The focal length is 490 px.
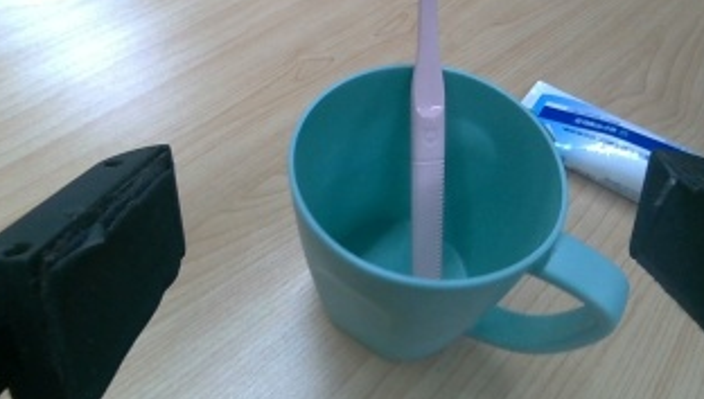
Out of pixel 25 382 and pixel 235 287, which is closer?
pixel 25 382

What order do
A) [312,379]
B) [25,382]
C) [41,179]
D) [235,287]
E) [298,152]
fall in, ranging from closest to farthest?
1. [25,382]
2. [298,152]
3. [312,379]
4. [235,287]
5. [41,179]

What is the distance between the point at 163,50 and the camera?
0.316 meters

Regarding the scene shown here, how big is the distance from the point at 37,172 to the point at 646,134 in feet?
1.078

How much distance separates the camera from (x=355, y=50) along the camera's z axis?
1.058ft

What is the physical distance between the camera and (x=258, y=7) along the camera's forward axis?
1.123ft

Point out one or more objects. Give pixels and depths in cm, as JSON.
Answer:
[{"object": "teal mug", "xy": [490, 210], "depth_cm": 20.0}, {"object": "pink toothbrush", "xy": [425, 107], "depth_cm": 16.8}]

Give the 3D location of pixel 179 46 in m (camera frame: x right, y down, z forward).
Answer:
(-0.112, -0.100, 0.318)

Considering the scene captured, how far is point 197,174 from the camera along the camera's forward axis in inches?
10.45

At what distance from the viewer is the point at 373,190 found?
0.222m

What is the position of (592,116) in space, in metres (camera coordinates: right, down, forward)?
(0.138, -0.048, 0.271)

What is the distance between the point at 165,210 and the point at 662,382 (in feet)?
0.752

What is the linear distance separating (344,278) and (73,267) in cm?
8.8

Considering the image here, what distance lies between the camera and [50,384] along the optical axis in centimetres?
6.2

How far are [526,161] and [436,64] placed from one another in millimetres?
47

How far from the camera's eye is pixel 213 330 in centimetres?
22.3

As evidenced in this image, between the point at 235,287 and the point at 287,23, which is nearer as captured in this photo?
the point at 235,287

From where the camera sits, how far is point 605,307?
138mm
